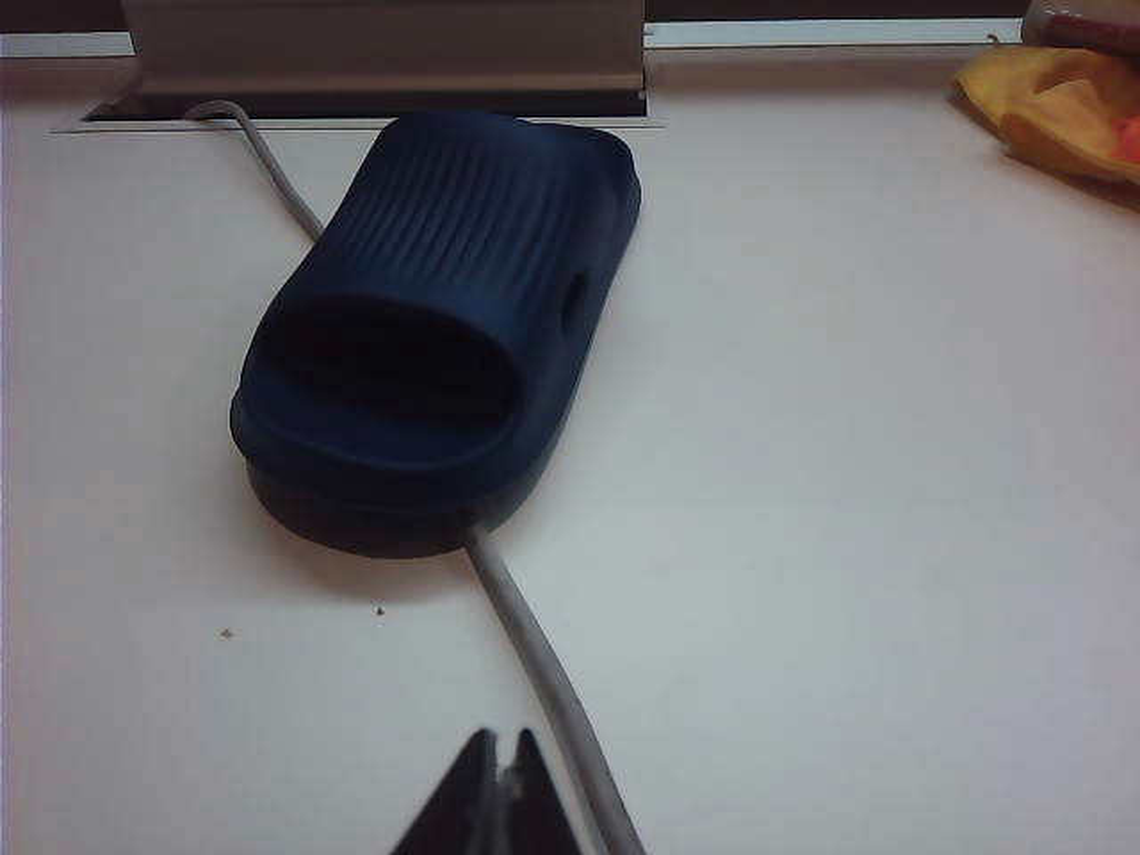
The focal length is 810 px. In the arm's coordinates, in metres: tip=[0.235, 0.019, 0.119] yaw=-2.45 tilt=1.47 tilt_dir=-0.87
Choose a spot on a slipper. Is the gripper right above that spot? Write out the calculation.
Slipper: pixel (417, 355)
Spot straight below the gripper: below the picture
Error right in the picture: about -0.053 m
Error up in the picture: about 0.176 m
Picture right, in the arm's axes = (cos(yaw), sin(yaw)) = (cos(-2.45), sin(-2.45)) = (-0.770, -0.638)
Picture up, in the arm's axes = (-sin(yaw), cos(yaw)) = (0.638, -0.770)
Move = error right * picture right + error up * picture up = -0.053 * (-0.770, -0.638) + 0.176 * (0.638, -0.770) = (0.153, -0.102) m
Target = tip + move = (0.235, 0.019) + (0.153, -0.102) = (0.388, -0.083) m
Distance to move = sqrt(0.153^2 + (-0.102)^2) = 0.184 m
Lined up (within 0.02 m)? 0.184 >= 0.02, so no
